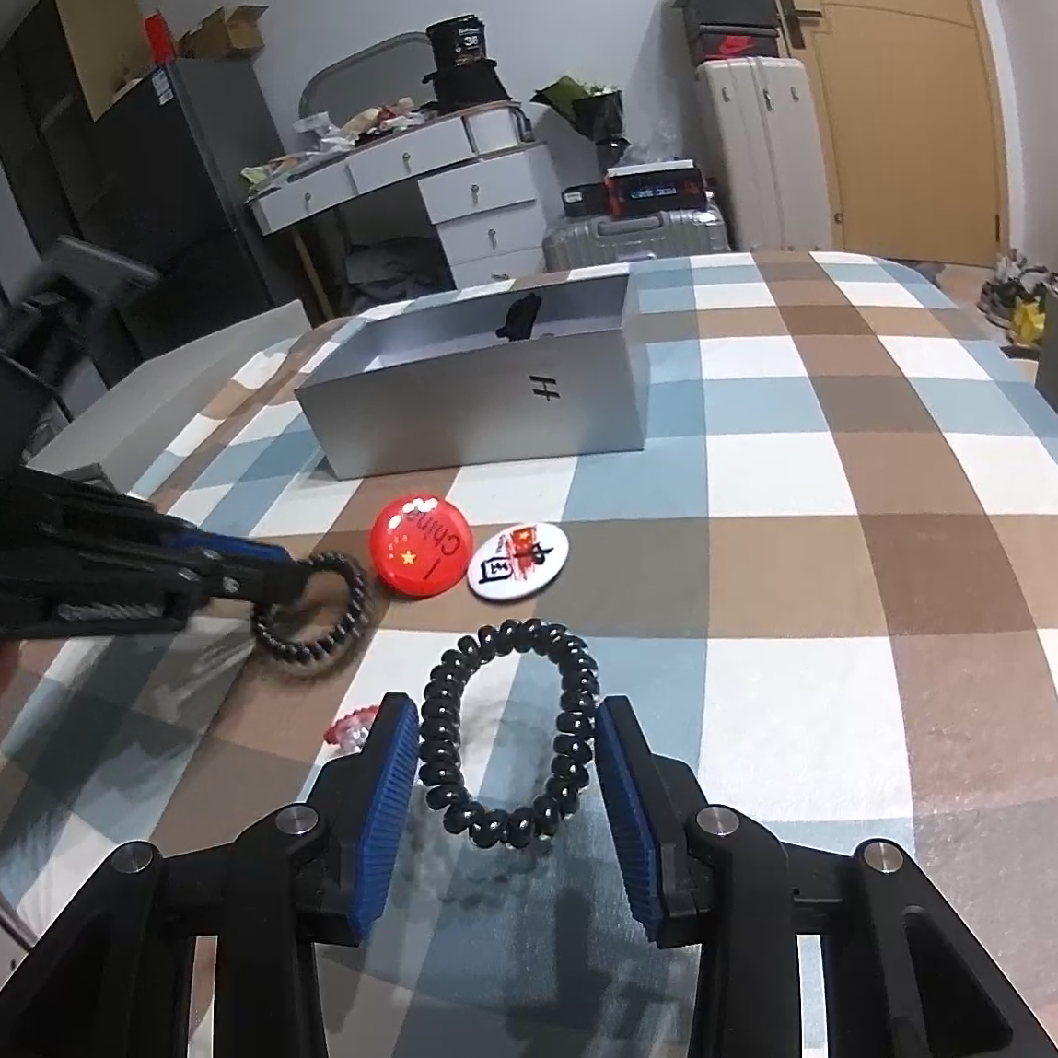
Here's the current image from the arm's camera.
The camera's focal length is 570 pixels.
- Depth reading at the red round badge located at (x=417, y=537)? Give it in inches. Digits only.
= 9.1
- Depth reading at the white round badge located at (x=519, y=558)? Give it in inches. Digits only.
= 8.8
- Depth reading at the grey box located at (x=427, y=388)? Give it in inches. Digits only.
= 10.6
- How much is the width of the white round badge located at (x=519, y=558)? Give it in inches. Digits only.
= 1.7
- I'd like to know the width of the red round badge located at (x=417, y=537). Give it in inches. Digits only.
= 1.7
